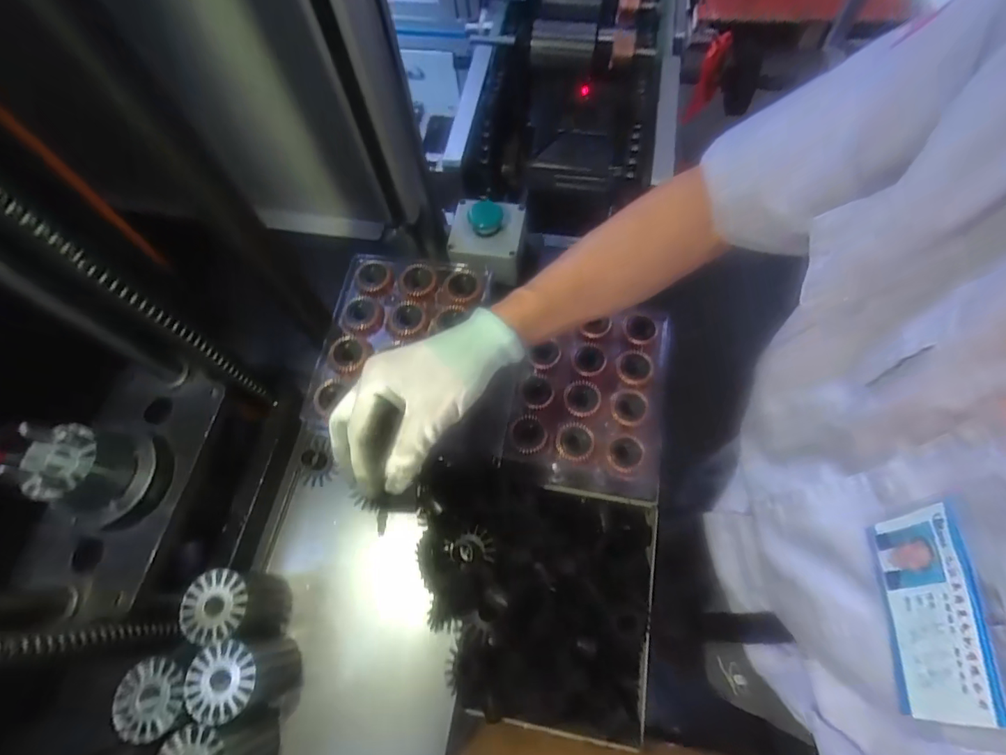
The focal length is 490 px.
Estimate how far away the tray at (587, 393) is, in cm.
50.6
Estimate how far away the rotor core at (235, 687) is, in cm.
40.5
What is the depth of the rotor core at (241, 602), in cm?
42.5
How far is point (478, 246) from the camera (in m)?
0.51
